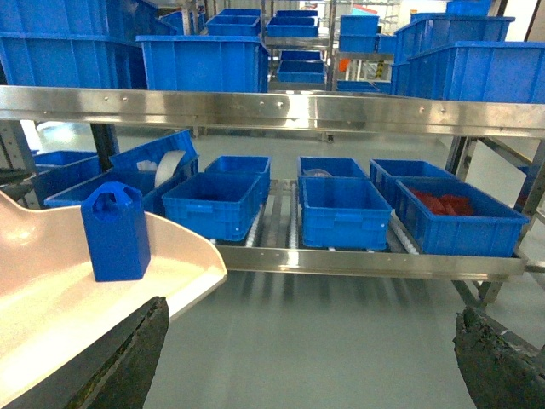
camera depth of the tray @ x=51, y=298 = 296 millimetres
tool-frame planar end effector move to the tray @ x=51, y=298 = 212 millimetres left / 144 millimetres down
